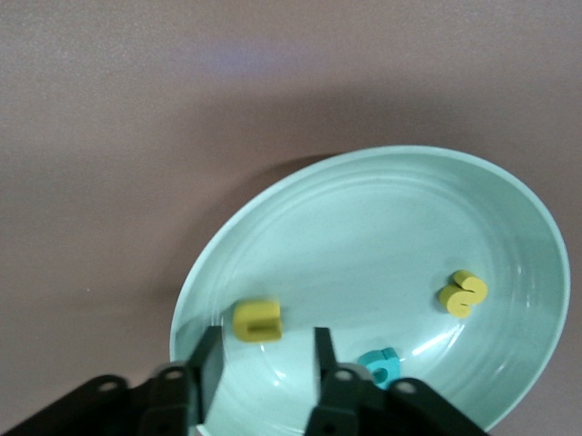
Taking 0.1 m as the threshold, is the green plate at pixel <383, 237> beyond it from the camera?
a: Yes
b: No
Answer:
a
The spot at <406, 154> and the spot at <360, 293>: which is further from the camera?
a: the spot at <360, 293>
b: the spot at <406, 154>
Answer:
a
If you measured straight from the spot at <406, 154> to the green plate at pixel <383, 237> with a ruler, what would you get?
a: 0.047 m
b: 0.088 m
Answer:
a
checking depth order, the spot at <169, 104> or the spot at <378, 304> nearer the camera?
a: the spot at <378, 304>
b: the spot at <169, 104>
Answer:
b
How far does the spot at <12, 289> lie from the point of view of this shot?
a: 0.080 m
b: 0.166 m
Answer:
b
